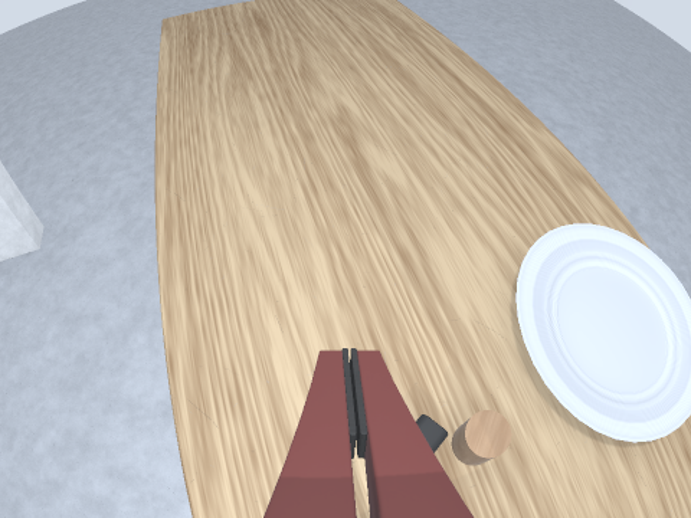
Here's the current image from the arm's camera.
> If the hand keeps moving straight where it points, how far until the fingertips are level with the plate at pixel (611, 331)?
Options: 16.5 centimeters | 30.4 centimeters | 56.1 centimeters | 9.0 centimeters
16.5 centimeters
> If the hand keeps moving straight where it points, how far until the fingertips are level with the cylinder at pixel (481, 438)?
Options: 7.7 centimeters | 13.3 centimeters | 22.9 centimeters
7.7 centimeters
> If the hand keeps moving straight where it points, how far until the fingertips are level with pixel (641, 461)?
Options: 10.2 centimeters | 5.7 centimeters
5.7 centimeters
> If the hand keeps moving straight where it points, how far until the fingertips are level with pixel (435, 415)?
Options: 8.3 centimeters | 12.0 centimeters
12.0 centimeters
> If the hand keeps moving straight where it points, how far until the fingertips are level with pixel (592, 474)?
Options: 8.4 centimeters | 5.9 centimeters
5.9 centimeters
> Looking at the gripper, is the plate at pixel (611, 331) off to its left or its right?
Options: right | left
right
